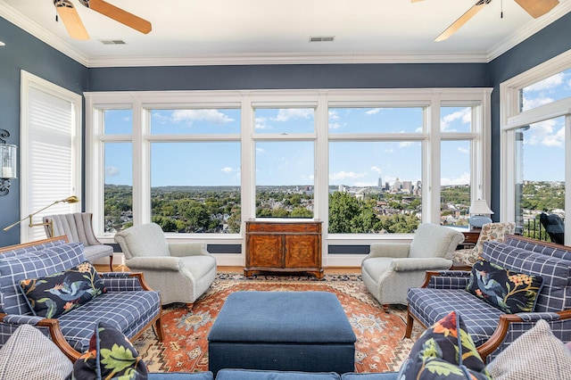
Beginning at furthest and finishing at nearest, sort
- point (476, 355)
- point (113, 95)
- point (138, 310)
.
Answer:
1. point (113, 95)
2. point (138, 310)
3. point (476, 355)

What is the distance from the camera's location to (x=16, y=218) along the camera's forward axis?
3461mm

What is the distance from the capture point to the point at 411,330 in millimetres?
2434

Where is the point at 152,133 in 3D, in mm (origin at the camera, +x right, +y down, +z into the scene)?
(-2272, -965, 4680)

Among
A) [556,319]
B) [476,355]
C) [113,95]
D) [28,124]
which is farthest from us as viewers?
[113,95]

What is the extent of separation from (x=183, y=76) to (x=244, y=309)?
3.95 meters

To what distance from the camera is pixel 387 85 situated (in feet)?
14.6

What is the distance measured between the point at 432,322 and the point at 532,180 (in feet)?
10.3

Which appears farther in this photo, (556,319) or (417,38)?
(417,38)

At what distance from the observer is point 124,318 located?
6.12 ft

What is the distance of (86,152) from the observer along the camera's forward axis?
457cm

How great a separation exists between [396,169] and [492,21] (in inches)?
88.6

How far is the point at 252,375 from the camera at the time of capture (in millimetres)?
1258

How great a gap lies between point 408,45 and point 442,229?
282 cm

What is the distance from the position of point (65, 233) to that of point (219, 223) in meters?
2.12

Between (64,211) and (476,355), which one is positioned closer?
(476,355)

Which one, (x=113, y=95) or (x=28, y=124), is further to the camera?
(x=113, y=95)

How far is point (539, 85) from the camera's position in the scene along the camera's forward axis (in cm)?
365

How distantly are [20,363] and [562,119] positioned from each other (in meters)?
5.08

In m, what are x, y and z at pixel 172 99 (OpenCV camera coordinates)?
(-1.85, -1.49, 4.51)

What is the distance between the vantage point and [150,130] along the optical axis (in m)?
4.70

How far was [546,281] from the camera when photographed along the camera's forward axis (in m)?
1.75

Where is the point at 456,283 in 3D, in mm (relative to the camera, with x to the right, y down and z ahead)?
(1459, 796, 2346)
